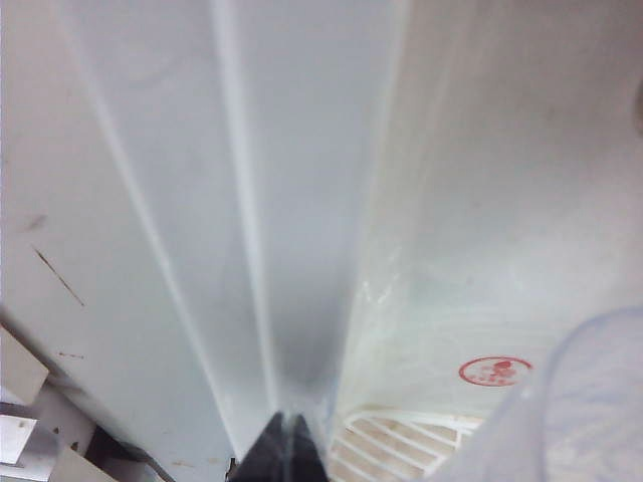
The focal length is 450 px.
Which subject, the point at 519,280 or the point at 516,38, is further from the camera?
the point at 519,280

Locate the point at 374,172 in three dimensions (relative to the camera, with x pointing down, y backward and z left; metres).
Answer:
(-0.016, -0.103, -0.010)

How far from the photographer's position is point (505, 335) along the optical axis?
150 millimetres

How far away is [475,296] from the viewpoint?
0.14 m

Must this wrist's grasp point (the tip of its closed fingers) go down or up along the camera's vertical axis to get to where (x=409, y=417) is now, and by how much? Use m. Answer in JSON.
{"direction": "down", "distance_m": 0.036}

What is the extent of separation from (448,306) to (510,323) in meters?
0.02

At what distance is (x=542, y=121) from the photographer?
0.293 ft

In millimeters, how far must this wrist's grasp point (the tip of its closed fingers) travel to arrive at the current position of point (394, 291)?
55

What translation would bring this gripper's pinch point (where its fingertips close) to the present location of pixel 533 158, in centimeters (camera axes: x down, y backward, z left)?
(-5.6, -0.1, -5.2)

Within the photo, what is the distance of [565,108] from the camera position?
0.286 feet

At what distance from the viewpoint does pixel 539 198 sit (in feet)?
0.34

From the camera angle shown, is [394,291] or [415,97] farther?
[394,291]

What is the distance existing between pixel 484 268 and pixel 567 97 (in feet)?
0.17

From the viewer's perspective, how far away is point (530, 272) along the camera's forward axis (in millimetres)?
125

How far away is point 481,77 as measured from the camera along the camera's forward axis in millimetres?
84

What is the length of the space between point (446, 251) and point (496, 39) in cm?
5.7

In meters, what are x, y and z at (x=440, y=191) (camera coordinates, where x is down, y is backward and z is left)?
(-0.012, -0.106, -0.026)

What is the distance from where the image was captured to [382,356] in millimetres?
162

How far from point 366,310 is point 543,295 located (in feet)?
0.17

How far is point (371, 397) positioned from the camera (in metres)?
0.18

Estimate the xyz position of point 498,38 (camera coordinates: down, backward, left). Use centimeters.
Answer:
(-3.5, -7.8, -2.9)

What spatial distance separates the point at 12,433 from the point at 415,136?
245 millimetres

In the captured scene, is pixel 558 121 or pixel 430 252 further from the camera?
pixel 430 252
